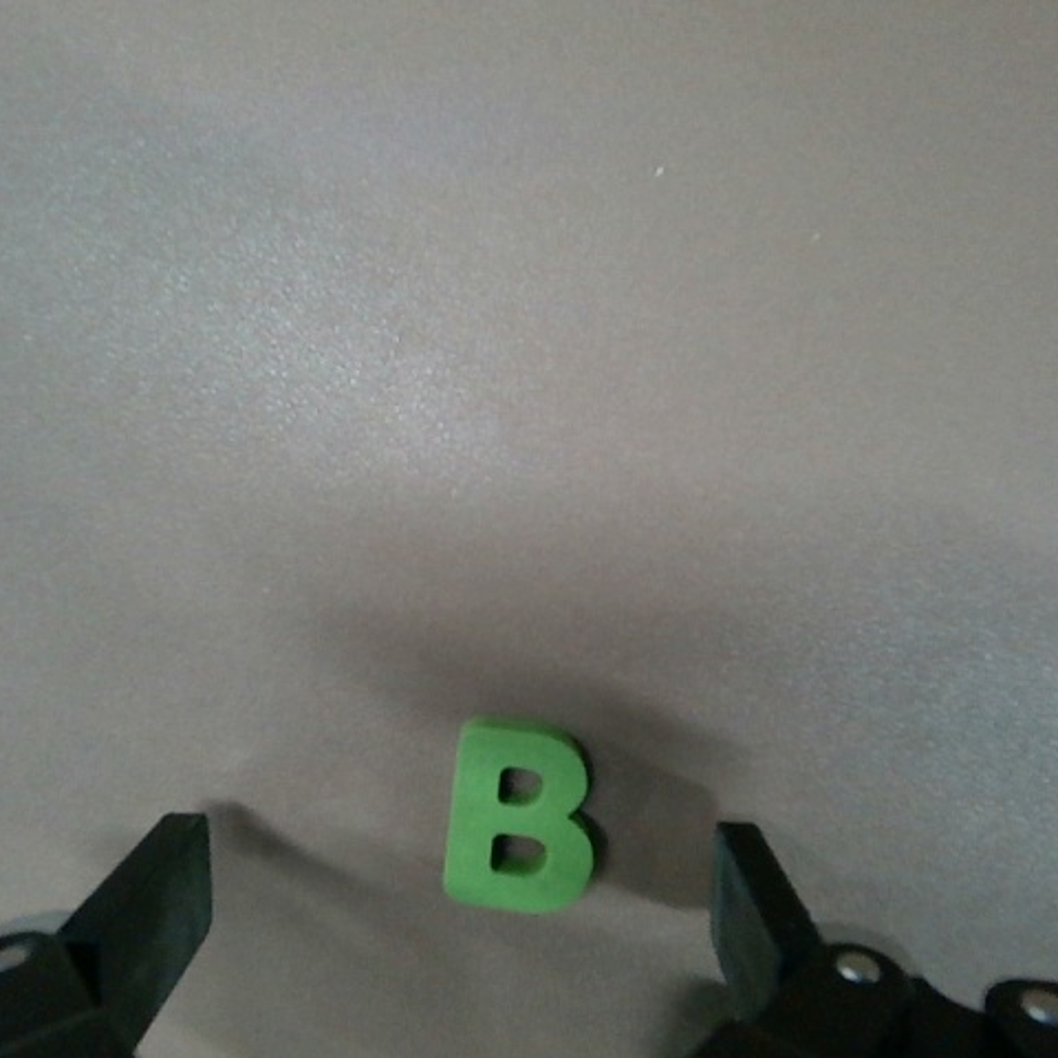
The actual length of the green letter seen at (x=541, y=882) is close to 3 centimetres.
The width across the green letter seen at (x=541, y=882) works out to 2 centimetres.
